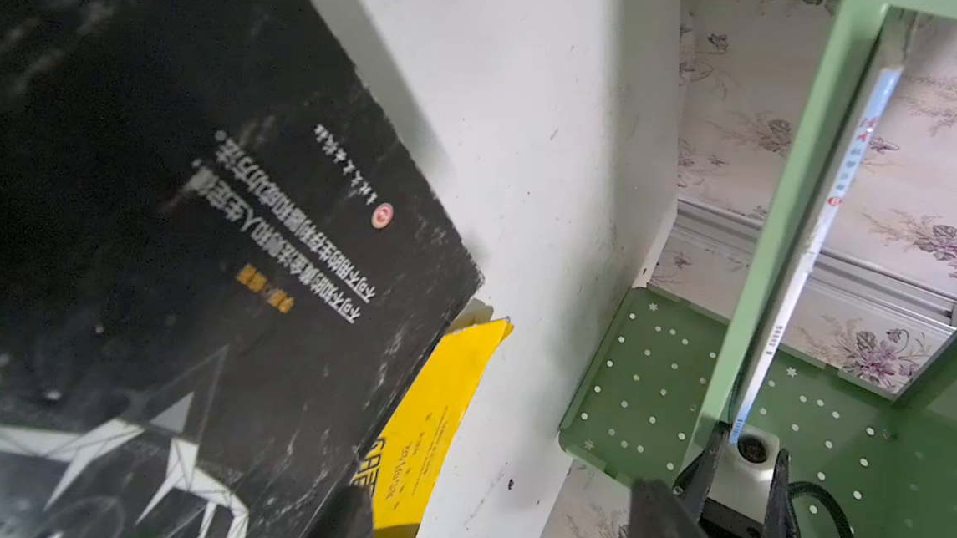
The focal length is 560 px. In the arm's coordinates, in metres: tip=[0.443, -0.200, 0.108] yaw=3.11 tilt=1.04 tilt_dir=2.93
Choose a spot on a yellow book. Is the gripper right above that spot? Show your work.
Yellow book: pixel (404, 460)
Going straight down, the gripper lands at: (262, 350)
Gap right in the image ≈ 0.048 m
Gap up in the image ≈ -0.130 m
Image right, in the arm's axes = (cos(yaw), sin(yaw)) = (cos(3.11), sin(3.11)) = (-1.000, 0.032)
Image up, in the arm's axes = (-sin(yaw), cos(yaw)) = (-0.032, -1.000)
Move = gap right × image right + gap up × image up = 0.048 × (-1.000, 0.032) + (-0.130) × (-0.032, -1.000) = (-0.044, 0.132) m
Goal = tip + move = (0.443, -0.200) + (-0.044, 0.132) = (0.399, -0.068) m
Distance to move = √((-0.044)² + 0.132²) = 0.139 m
Lined up (within 0.02 m)? 0.139 ≥ 0.02, so no
